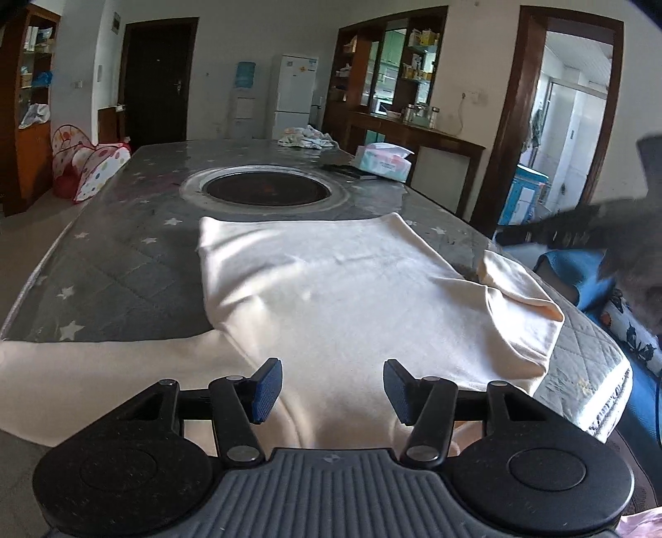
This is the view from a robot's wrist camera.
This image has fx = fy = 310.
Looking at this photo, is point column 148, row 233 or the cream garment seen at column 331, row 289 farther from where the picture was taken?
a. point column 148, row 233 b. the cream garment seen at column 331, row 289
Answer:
a. point column 148, row 233
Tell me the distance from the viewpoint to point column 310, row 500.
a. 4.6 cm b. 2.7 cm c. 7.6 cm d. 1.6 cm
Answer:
a. 4.6 cm
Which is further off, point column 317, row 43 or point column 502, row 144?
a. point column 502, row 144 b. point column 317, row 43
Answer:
b. point column 317, row 43
